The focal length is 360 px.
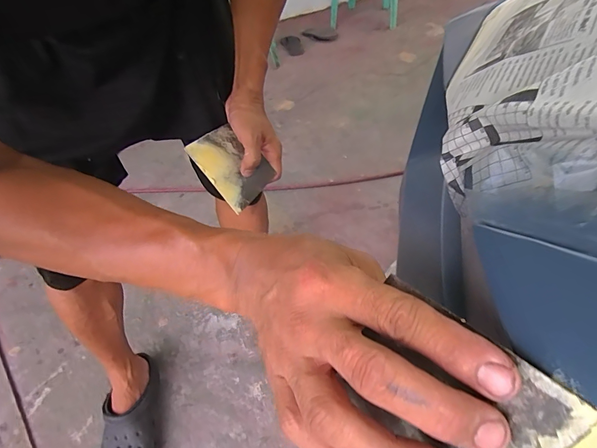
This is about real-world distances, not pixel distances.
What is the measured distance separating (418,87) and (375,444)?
1.99m

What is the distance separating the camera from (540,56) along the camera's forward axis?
24.4 cm

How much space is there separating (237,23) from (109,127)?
9.04 inches

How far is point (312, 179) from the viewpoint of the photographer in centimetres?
137.2

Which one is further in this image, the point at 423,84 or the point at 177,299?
the point at 423,84

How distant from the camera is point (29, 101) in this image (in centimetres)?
45.5

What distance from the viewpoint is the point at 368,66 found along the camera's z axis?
205.9 centimetres

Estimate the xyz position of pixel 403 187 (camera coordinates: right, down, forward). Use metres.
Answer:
(0.149, -0.052, 0.512)

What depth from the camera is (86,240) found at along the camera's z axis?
24.8cm

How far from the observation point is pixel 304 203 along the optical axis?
1.24 metres

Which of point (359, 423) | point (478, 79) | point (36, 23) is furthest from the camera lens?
point (36, 23)

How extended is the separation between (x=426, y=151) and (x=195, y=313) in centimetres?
75.3

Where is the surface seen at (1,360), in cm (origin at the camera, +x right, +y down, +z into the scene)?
(-75.4, 34.5, 91.5)

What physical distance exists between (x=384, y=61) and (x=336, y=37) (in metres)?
0.49

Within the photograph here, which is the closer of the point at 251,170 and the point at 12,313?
the point at 251,170

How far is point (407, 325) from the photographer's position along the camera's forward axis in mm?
162

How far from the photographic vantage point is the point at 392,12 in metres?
2.34

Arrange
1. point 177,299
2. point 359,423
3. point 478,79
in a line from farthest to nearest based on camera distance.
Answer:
point 177,299 → point 478,79 → point 359,423

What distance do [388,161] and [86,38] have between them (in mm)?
1099

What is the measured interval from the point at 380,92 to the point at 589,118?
180.2cm

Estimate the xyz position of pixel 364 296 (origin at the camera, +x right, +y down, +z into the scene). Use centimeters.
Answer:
(3.1, 3.4, 17.2)

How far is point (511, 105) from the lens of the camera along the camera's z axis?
0.695ft

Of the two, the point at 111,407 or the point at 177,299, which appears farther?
the point at 177,299
